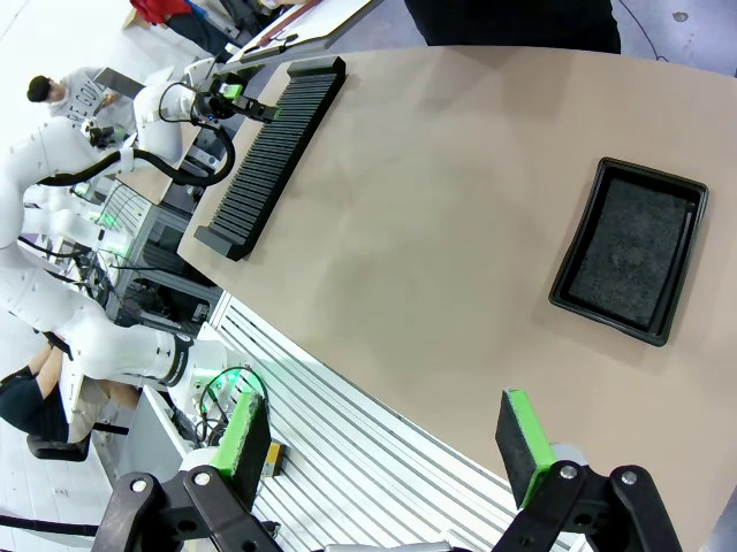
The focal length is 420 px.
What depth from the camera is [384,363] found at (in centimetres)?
55.0

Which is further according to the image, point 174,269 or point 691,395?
point 174,269

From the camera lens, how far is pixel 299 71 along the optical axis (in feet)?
2.865

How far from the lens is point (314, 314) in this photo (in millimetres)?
653

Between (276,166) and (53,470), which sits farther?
(53,470)

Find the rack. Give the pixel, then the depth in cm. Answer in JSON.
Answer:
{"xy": [278, 139], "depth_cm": 85.3}

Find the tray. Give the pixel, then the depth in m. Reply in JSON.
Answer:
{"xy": [630, 248], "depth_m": 0.394}

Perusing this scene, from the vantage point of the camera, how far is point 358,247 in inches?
25.33

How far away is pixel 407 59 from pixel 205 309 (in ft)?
7.407

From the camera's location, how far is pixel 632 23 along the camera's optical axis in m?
1.380

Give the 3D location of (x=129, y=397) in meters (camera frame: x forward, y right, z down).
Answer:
(2.108, -1.425, 0.674)

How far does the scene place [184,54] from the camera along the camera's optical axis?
153.01 inches

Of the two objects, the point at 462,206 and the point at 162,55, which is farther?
the point at 162,55

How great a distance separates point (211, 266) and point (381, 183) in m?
0.452

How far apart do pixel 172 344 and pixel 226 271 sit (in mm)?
228

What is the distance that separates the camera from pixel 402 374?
0.530 m

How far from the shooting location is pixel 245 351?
0.965 metres

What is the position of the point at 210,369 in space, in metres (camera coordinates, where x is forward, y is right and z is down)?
(0.925, -0.381, 0.205)

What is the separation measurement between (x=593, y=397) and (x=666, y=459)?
109 mm
